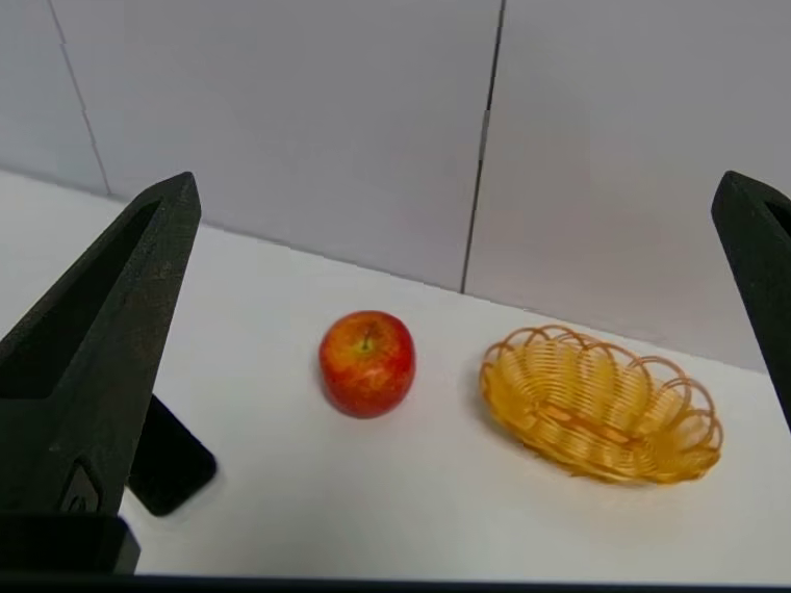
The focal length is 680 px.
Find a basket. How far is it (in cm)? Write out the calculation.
Position in the image: (601, 407)
Opposite edges: (480, 373), (720, 447)
Apparent size = √((720 − 480)² + (447 − 373)²) = 251 px
Actual size ≈ 18.1 cm
Distance from the camera = focal length × actual size / apparent size = 680 × 18.1 / 251 = 49.0 cm
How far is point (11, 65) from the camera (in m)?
0.678
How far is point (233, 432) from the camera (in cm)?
54.4
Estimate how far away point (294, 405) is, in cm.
56.4
